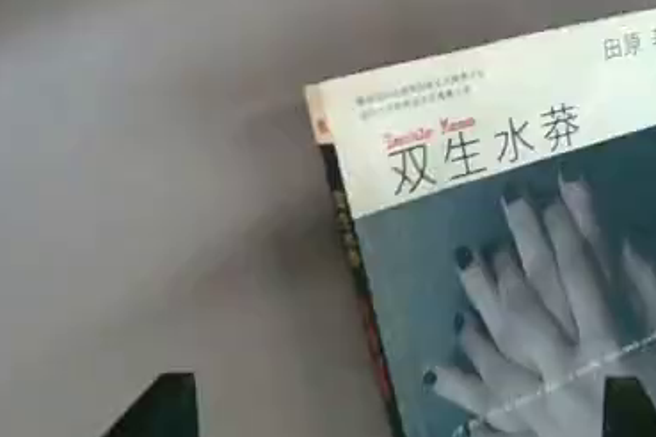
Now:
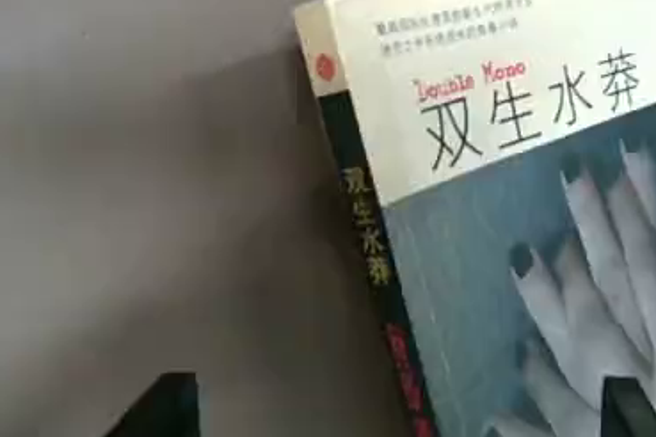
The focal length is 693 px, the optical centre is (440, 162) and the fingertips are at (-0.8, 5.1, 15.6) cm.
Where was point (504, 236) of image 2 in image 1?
[450, 241]
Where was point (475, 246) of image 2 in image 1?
[426, 246]
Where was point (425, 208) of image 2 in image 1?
[388, 220]
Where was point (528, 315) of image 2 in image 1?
[466, 296]
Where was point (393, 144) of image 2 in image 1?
[365, 178]
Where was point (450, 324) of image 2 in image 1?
[402, 297]
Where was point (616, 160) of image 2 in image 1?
[553, 188]
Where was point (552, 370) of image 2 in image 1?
[484, 335]
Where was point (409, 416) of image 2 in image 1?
[373, 356]
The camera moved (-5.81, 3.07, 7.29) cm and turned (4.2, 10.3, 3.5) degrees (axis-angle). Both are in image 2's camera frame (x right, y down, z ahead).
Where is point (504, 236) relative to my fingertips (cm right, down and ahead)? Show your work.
In image 1: (450, 241)
Lens distortion: small
Corrected for the turn = (450, 241) rotated by (-4.2, -10.3, -3.5) degrees = (330, 298)
Shift in x = 330 - 504 = -174 px
Pixels from centre = 330 - 440 = -110 px
Depth = (focal length * move right - pixels from centre * move ahead) / shift = (693 * (-5.81) - (-110) * 7.29) / (-174) = (-4026.33 - (-801.9)) / (-174) = -3224.43 / (-174) = 18.5 cm
Right of the camera = (x - centre x) * depth / focal length = (504 - 440) * 18.5 / 693 = 1.7 cm
Down from the camera = (y - centre y) * depth / focal length = (236 - 162) * 18.5 / 693 = 2.0 cm
Offset = (right, down, depth) - fingertips = (1.7, 2.0, 18.5) - (-0.8, 5.1, 15.6) = (2.5, -3.1, 2.9) cm
Between the fingers? no
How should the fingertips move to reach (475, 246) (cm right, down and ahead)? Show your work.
In image 1: (426, 246)
Lens distortion: small
Corrected for the turn = (426, 246) rotated by (-4.2, -10.3, -3.5) degrees = (306, 305)
Shift in x = 306 - 475 = -169 px
Pixels from centre = 306 - 440 = -134 px
Depth = (focal length * move right - pixels from centre * move ahead) / shift = (693 * (-5.81) - (-134) * 7.29) / (-169) = (-4026.33 - (-976.86)) / (-169) = -3049.47 / (-169) = 18.0 cm
Right of the camera = (x - centre x) * depth / focal length = (475 - 440) * 18.0 / 693 = 0.9 cm
Down from the camera = (y - centre y) * depth / focal length = (246 - 162) * 18.0 / 693 = 2.2 cm
Offset = (right, down, depth) - fingertips = (0.9, 2.2, 18.0) - (-0.8, 5.1, 15.6) = (1.7, -2.9, 2.4) cm
Between the fingers? no
